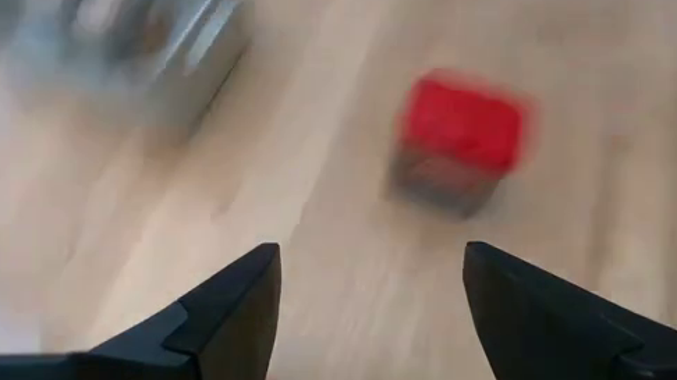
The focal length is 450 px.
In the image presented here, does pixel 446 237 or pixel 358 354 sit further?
pixel 446 237

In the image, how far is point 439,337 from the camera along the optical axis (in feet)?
0.901

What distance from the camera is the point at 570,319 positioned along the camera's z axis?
0.068 meters

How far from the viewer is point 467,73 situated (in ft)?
1.159

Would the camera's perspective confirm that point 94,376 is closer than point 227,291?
Yes

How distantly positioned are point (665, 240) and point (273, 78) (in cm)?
29.5

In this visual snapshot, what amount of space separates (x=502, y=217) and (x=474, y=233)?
23 millimetres

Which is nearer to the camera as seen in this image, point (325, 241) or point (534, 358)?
point (534, 358)

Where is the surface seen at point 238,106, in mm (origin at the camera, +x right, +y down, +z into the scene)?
(-75, -62, 335)

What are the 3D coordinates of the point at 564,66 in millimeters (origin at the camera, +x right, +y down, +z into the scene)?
(178, -98, 358)

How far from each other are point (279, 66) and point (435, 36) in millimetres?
128

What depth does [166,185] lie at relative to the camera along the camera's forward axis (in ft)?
1.013

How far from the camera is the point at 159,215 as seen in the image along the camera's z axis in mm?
300

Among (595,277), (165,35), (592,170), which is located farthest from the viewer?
(165,35)

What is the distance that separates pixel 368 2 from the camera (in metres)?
0.379

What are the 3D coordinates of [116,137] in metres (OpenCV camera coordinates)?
(-0.162, -0.038, 0.322)

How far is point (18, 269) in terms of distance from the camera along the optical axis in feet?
0.928

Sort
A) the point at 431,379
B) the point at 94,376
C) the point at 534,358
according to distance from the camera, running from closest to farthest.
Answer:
the point at 94,376 → the point at 534,358 → the point at 431,379

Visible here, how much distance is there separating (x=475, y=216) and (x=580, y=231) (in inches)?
2.74

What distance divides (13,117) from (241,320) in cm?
34.5

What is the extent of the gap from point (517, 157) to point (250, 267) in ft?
0.612

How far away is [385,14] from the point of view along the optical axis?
374mm

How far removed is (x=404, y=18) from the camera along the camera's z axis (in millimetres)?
373
